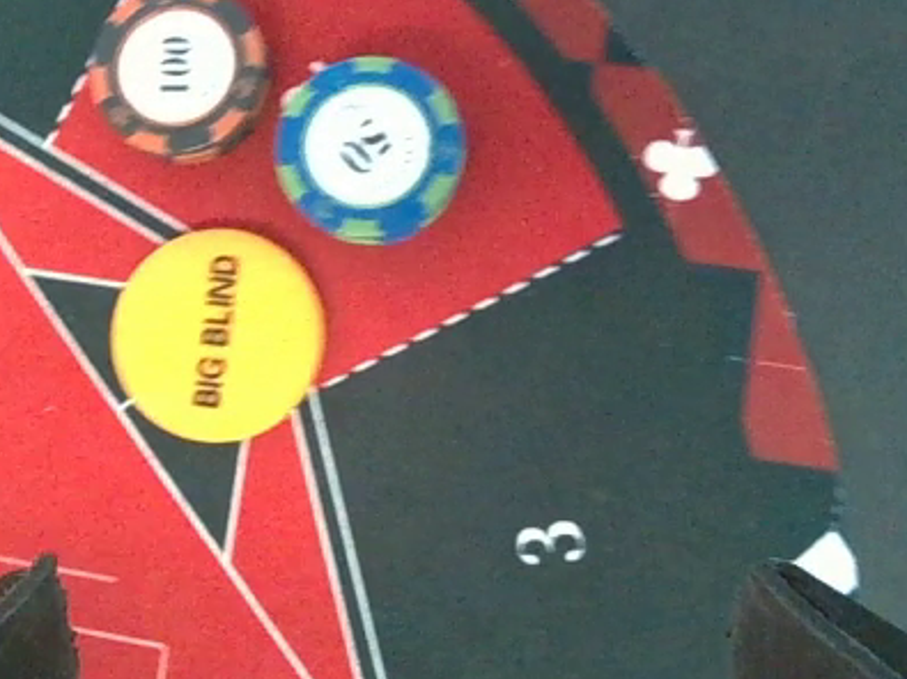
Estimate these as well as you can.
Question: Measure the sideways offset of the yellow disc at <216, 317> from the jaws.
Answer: left 4 centimetres

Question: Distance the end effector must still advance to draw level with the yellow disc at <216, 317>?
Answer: 11 centimetres

